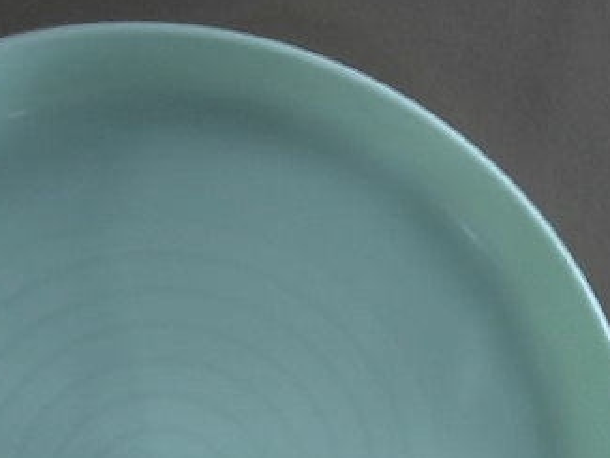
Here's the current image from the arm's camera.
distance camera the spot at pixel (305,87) 0.166 metres.
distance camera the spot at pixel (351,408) 0.176 metres.
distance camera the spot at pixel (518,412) 0.175 metres.
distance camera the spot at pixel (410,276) 0.174 metres.
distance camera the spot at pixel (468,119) 0.174 metres.
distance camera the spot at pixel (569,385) 0.173 metres.
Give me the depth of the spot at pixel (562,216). 0.175 metres.
